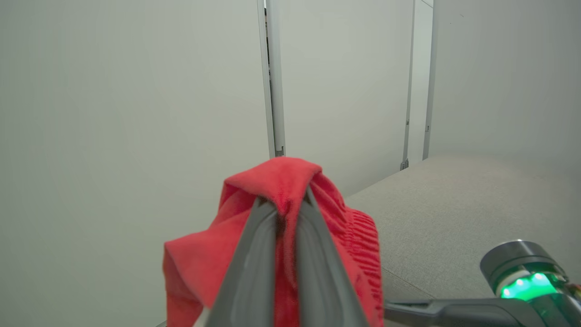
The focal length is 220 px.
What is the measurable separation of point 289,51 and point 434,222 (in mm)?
667

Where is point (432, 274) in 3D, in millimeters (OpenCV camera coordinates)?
(259, 216, 396)

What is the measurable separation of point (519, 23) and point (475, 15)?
0.580ft

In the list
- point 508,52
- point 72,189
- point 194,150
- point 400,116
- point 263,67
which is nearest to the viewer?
point 72,189

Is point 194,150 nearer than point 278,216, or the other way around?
point 278,216

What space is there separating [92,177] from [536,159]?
1.595 meters

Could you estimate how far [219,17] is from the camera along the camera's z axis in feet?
1.951

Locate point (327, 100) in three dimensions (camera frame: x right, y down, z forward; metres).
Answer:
(0.153, -0.232, 0.923)

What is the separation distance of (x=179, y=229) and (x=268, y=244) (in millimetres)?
665

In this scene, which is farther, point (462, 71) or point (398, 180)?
point (462, 71)

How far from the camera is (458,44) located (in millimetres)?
1059

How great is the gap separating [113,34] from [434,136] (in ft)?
4.846

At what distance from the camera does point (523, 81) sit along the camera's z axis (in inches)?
35.90

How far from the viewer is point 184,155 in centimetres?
60.3

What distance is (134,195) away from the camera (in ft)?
1.767

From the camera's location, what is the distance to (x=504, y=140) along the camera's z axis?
101.9 cm

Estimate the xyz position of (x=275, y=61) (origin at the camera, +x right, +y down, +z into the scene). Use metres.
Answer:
(-0.049, -0.313, 0.735)

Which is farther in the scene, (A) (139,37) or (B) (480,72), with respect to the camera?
(B) (480,72)

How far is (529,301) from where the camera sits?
11.5cm

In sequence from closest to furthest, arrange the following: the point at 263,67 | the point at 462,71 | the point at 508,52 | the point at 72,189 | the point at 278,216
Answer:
the point at 278,216 < the point at 72,189 < the point at 263,67 < the point at 508,52 < the point at 462,71

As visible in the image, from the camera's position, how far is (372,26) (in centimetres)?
101.8

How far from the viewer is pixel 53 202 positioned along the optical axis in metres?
0.440

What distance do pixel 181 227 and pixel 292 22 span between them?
74.0cm
